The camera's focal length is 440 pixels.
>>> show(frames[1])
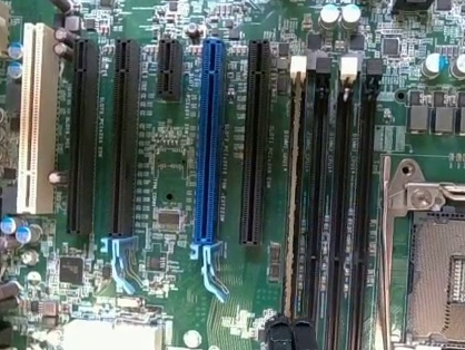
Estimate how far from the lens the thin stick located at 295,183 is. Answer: 0.194 m.
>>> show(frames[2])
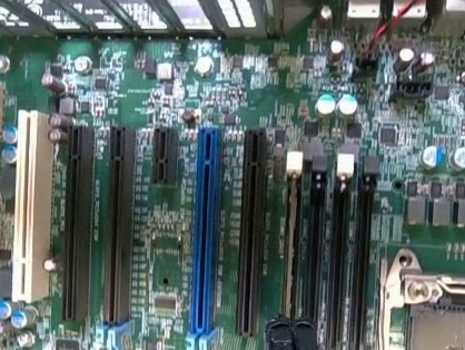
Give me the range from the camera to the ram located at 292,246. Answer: 0.189 m.
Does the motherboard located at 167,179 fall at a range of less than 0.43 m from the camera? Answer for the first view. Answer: Yes.
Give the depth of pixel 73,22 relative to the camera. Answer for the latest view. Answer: 0.202 m.
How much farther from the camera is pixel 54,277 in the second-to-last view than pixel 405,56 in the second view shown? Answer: 0.034 m.
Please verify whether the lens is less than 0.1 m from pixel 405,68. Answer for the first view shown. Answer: No.
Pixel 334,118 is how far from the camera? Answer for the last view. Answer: 0.194 m.
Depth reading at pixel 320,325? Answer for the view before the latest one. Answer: 0.188 m.
